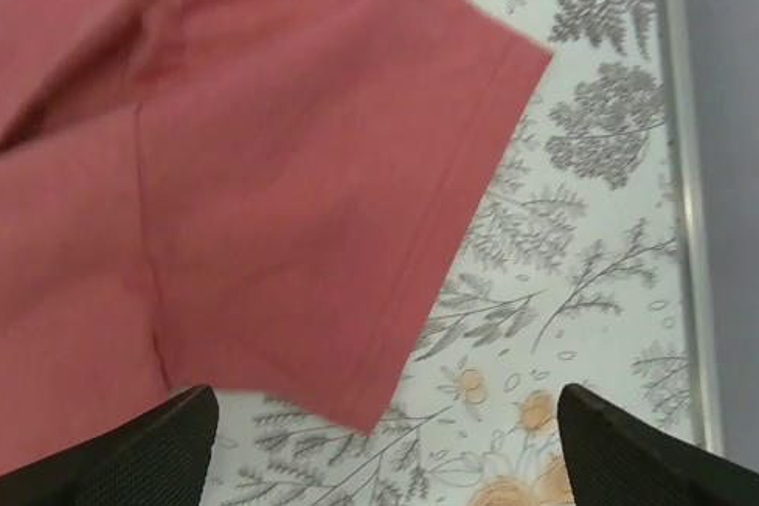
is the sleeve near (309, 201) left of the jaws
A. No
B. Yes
B
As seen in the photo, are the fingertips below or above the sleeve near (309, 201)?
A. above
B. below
B
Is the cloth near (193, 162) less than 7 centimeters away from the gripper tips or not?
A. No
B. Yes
A
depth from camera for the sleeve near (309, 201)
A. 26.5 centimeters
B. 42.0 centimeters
A
